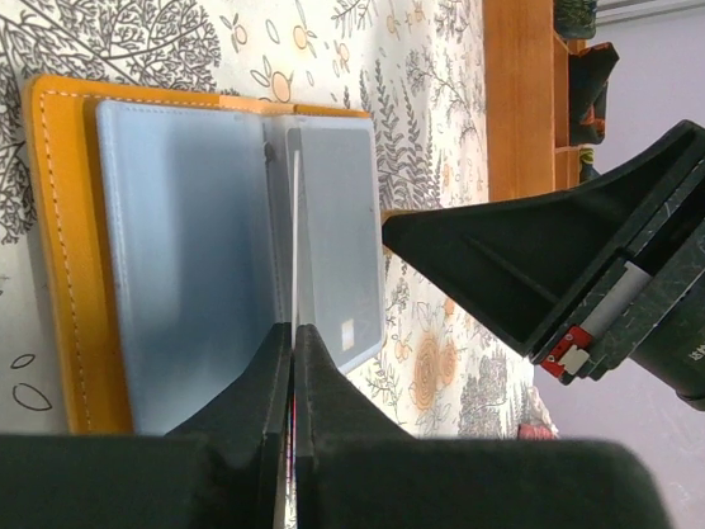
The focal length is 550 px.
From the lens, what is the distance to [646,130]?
701 millimetres

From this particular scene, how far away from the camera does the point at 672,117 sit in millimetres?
690

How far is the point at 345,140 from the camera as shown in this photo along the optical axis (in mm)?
196

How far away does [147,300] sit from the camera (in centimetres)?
12.3

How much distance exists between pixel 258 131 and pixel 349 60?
8.6cm

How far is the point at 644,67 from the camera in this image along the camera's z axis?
28.20 inches

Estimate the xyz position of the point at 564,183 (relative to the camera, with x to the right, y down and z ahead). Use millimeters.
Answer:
(184, -71, 493)

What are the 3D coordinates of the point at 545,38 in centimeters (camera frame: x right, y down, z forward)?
(13.8, -16.2, 40.4)

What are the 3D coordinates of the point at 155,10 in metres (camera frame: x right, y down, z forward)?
(-0.050, -0.064, 0.134)

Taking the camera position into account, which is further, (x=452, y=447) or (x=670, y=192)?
(x=670, y=192)

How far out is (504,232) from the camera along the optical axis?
0.225 meters

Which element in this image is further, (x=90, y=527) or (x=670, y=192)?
(x=670, y=192)

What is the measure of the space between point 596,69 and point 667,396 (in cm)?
37.8

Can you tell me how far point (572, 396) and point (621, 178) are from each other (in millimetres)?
533

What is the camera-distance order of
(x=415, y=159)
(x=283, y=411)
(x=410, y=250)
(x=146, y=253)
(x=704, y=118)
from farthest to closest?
1. (x=704, y=118)
2. (x=415, y=159)
3. (x=410, y=250)
4. (x=146, y=253)
5. (x=283, y=411)

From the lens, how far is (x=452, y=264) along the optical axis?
0.762 ft

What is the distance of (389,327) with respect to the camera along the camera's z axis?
273 mm

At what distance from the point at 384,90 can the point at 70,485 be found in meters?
0.252

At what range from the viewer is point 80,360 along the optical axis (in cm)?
11.3

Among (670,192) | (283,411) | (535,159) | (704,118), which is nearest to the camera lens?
(283,411)

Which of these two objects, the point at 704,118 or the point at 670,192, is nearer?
the point at 670,192

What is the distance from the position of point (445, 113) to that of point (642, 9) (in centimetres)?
52.7

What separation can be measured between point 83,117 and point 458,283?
162 millimetres
